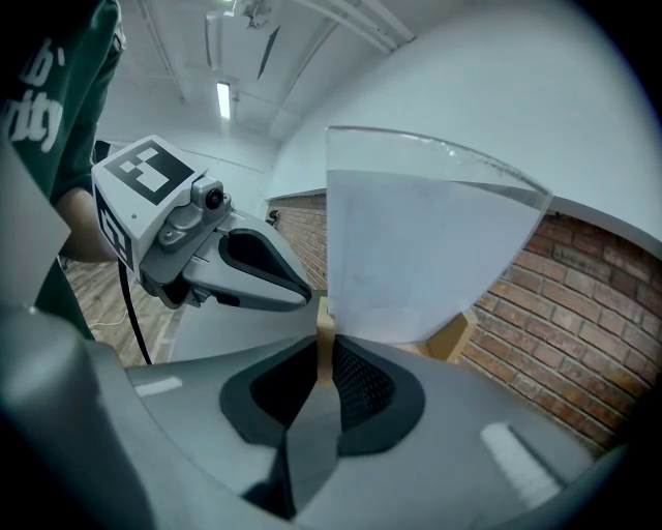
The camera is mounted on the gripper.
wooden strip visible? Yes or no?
yes
